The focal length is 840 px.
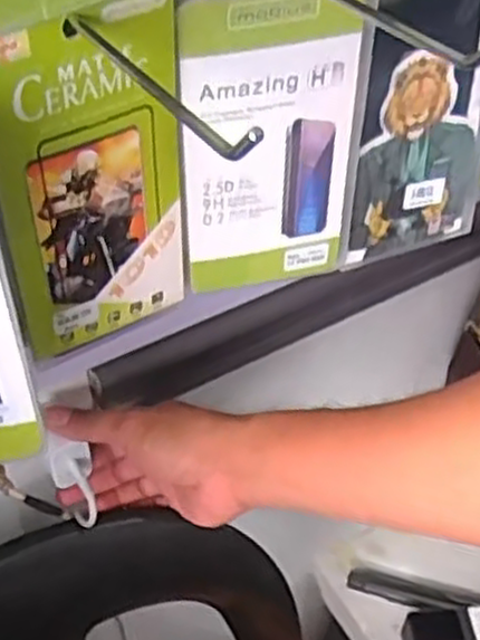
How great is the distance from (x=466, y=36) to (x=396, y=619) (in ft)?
2.49

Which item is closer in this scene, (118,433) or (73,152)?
(73,152)

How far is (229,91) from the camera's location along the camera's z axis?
38.5 cm

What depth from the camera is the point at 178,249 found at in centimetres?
43.3

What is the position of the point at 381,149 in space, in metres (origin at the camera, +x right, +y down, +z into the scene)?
(0.074, -0.090, 0.451)

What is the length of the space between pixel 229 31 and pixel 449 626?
789mm

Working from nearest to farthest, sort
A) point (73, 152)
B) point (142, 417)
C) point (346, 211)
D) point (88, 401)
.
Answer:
1. point (73, 152)
2. point (346, 211)
3. point (142, 417)
4. point (88, 401)

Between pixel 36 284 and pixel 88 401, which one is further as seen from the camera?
pixel 88 401

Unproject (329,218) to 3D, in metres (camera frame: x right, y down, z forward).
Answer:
(0.048, -0.054, 0.456)

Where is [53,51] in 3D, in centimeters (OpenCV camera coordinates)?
(-7.3, -10.4, 32.5)

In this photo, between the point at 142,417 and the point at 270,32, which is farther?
the point at 142,417

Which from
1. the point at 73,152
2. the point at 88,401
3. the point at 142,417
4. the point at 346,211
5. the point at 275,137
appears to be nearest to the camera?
the point at 73,152

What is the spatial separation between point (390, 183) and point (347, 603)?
692 mm

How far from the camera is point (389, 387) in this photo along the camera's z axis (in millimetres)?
857

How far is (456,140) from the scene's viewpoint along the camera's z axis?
0.47 m

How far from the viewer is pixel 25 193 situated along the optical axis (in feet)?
1.17

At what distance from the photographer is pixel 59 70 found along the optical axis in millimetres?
332

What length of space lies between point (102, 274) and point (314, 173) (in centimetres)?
11.8

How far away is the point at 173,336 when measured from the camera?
60.4cm

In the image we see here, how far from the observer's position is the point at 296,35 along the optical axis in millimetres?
375

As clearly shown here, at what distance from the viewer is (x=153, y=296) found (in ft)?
1.46

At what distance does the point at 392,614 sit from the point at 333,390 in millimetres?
331

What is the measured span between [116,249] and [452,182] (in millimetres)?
202
